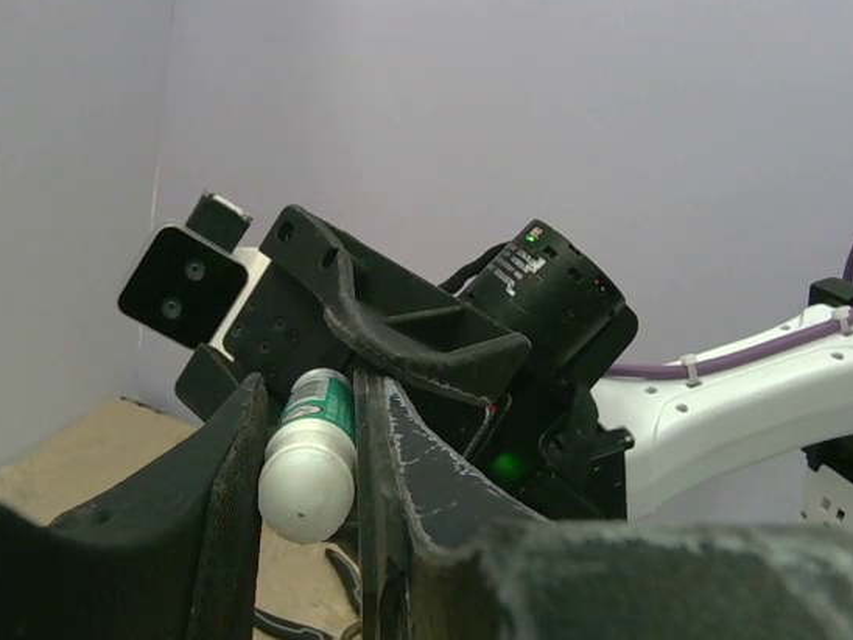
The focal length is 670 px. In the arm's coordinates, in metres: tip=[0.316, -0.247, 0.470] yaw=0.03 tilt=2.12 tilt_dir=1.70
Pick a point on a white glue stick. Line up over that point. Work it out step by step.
White glue stick: at (307, 480)
Going straight down, the gripper lands at: (321, 399)
Offset right in the picture ≈ -0.001 m
Offset up in the picture ≈ -0.027 m
Picture right, in the arm's axes = (cos(yaw), sin(yaw)) = (cos(0.03), sin(0.03)) = (1.000, 0.030)
Picture up, in the arm's axes = (-sin(yaw), cos(yaw)) = (-0.030, 1.000)
Move = offset right × picture right + offset up × picture up = -0.001 × (1.000, 0.030) + (-0.027) × (-0.030, 1.000) = (0.000, -0.027) m
Goal = tip + move = (0.316, -0.247) + (0.000, -0.027) = (0.316, -0.274) m
Length of the move = √(0.000² + (-0.027)²) = 0.027 m
Lined up already (within 0.02 m)? 0.027 ≥ 0.02, so no
